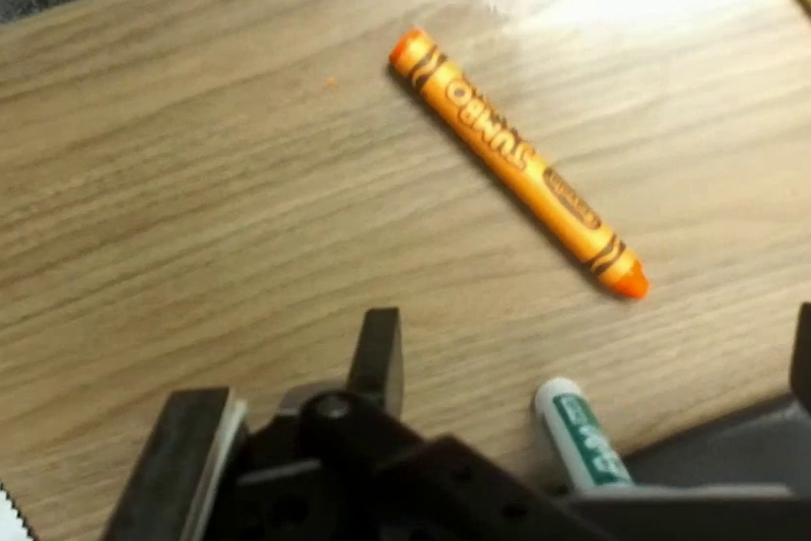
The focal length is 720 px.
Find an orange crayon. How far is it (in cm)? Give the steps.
Location: (520, 167)
Edge pixels: (400, 40), (644, 296)
Apparent size = sqrt((644 - 400)**2 + (296 - 40)**2) = 354 px
Actual size ~ 12.0 cm
Depth = focal length * actual size / apparent size = 720 * 12.0 / 354 = 24.4 cm
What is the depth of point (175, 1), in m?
0.248
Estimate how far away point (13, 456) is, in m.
0.274
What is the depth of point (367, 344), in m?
0.139
